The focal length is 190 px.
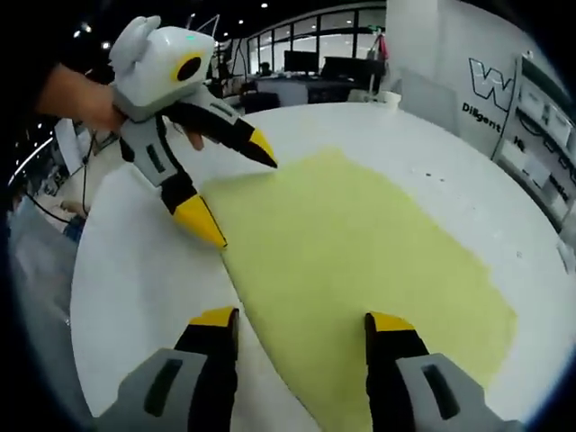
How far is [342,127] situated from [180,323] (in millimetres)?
458

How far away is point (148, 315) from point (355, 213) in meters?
0.221

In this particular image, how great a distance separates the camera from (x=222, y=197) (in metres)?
0.208

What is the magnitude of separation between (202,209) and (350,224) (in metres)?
0.133

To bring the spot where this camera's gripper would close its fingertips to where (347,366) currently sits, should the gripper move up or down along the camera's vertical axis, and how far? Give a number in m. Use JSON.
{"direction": "down", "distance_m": 0.036}

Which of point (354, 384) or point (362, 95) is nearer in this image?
point (354, 384)

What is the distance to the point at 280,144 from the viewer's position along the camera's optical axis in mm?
315

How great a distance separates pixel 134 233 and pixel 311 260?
0.217 m

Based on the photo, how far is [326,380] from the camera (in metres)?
0.090

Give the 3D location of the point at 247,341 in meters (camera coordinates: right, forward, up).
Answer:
(-0.035, 0.110, -0.079)

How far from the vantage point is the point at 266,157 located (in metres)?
0.201

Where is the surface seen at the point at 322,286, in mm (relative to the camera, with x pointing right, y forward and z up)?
(18, 137, -45)

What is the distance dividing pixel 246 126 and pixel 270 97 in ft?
7.956

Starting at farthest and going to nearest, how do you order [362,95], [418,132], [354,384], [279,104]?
[279,104] → [362,95] → [418,132] → [354,384]

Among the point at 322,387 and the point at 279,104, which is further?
the point at 279,104

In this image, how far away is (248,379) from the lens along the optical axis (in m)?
0.091

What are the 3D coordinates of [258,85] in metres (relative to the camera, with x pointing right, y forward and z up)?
(-0.574, 2.147, 2.020)

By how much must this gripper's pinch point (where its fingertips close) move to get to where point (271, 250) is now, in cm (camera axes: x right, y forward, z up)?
(-3.4, 3.1, 3.4)

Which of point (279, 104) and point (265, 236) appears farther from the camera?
point (279, 104)

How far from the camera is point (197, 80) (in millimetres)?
106

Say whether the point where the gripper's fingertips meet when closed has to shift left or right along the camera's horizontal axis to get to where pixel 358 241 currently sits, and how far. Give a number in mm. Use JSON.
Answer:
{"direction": "right", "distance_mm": 43}

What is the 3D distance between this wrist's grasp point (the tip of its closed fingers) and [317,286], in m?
0.014

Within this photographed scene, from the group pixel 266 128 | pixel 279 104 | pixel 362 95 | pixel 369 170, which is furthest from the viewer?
pixel 279 104

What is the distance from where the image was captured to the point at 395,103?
0.597 meters

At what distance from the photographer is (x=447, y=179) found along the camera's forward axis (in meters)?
0.265

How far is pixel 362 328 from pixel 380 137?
15.49 inches

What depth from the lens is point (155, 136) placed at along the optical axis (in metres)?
0.102
